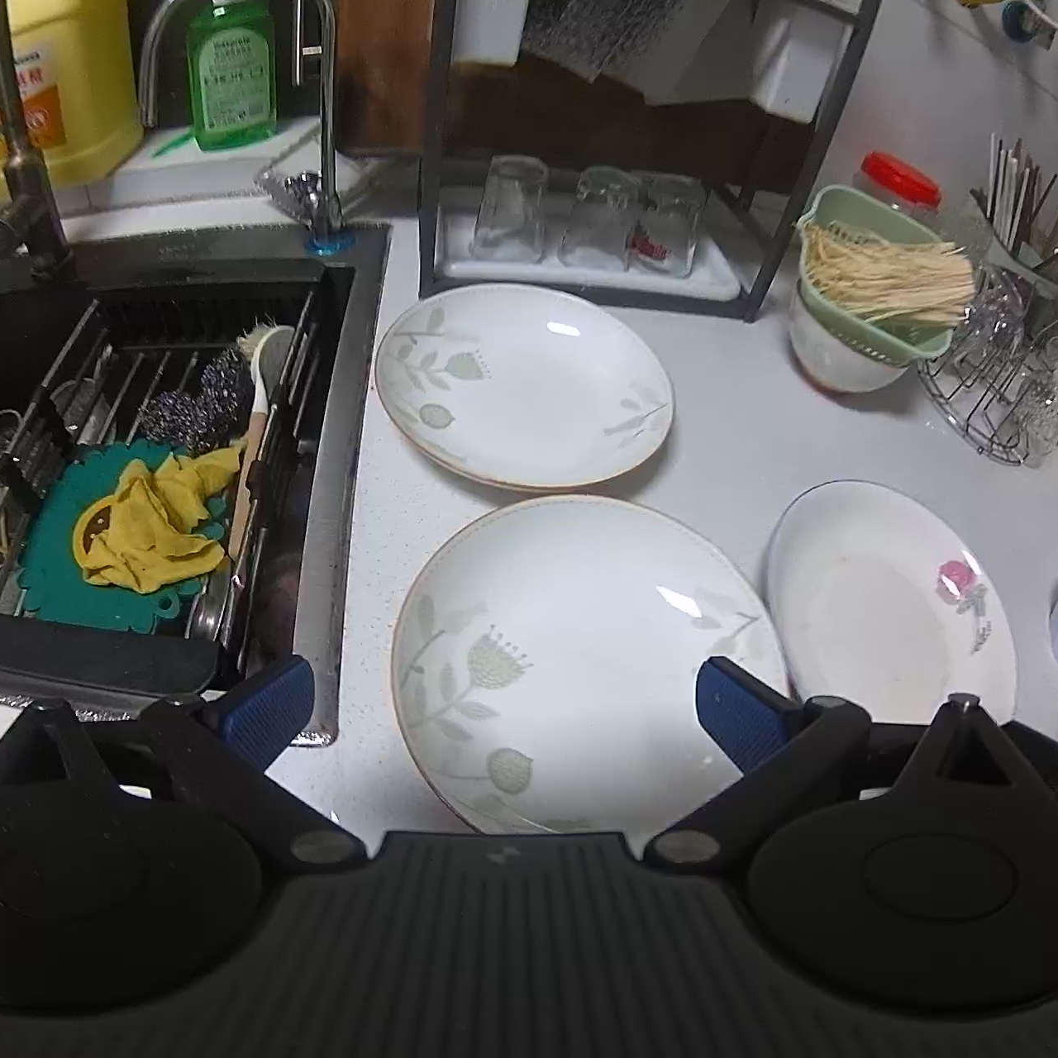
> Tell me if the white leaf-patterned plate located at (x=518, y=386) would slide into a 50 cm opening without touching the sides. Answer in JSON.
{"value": true}
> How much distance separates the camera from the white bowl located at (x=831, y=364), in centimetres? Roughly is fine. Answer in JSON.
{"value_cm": 42}
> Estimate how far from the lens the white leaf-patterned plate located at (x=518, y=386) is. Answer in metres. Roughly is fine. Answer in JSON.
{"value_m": 0.41}
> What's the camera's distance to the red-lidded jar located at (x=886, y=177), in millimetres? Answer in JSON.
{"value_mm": 459}
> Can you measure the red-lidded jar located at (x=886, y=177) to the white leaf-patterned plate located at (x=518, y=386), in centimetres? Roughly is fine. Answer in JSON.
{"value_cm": 45}
